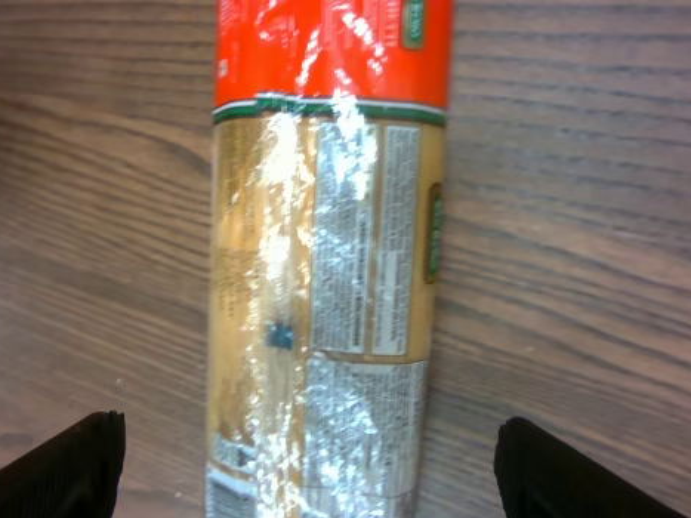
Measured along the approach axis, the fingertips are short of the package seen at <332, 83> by 88 mm.
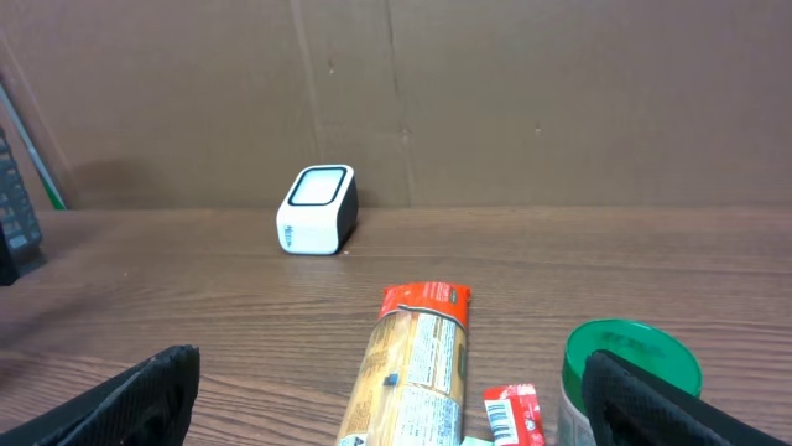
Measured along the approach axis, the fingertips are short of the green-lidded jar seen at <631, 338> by 110 mm.
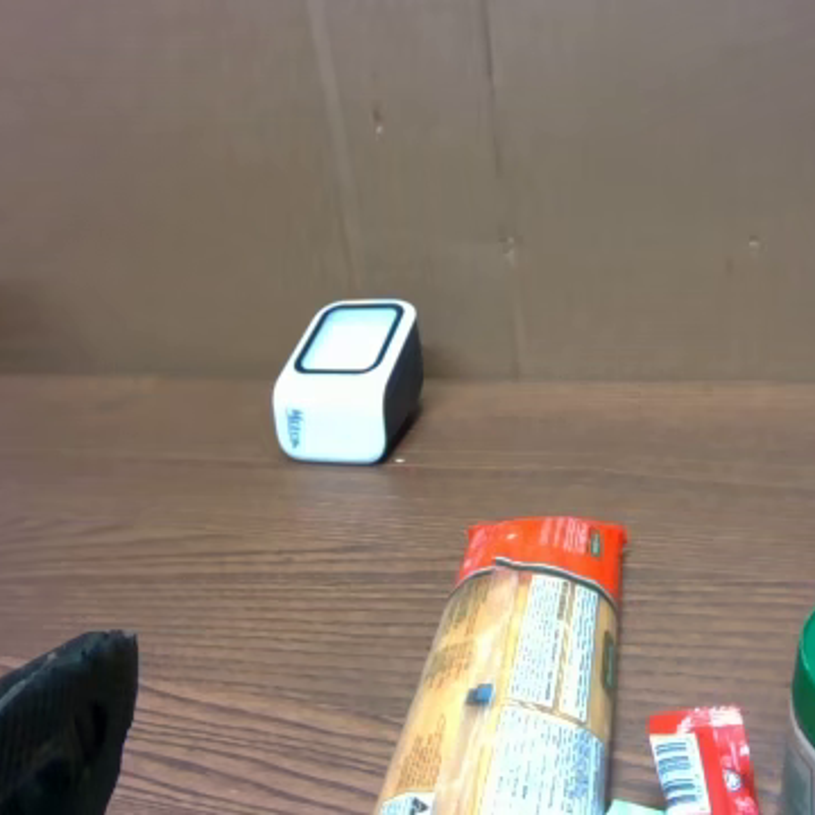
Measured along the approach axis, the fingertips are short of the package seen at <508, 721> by 129 mm.
